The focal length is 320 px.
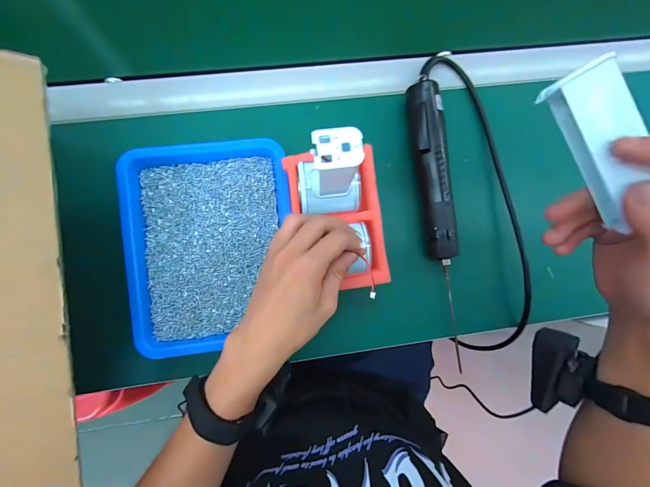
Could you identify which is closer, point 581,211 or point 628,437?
point 581,211

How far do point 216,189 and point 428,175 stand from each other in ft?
0.779

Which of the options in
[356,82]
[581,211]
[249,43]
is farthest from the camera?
[249,43]

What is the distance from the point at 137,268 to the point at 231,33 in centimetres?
77.6

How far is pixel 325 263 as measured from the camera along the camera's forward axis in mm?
249

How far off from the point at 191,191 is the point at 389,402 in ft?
1.208

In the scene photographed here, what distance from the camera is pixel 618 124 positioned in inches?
7.25

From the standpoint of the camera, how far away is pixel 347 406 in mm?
396

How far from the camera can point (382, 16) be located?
0.881 meters

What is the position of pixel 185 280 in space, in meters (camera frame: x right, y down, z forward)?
(-0.151, 0.041, 0.342)

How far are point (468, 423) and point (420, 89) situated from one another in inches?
23.55

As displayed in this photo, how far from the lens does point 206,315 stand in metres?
0.341

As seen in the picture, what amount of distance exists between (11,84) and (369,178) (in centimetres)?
29.7

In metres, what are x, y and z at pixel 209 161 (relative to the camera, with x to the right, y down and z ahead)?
(-0.128, -0.091, 0.354)

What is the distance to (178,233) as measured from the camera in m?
0.348

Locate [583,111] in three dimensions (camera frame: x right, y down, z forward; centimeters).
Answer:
(15.0, -7.6, 18.6)

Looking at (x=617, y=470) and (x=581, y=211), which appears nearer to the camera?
(x=581, y=211)

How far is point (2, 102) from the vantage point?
8.96 inches

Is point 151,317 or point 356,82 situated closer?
point 151,317

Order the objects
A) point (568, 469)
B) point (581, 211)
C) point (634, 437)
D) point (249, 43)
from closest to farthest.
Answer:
1. point (581, 211)
2. point (634, 437)
3. point (568, 469)
4. point (249, 43)

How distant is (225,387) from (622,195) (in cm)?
29.5

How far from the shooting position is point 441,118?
0.353 metres

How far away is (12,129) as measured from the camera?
22.8cm
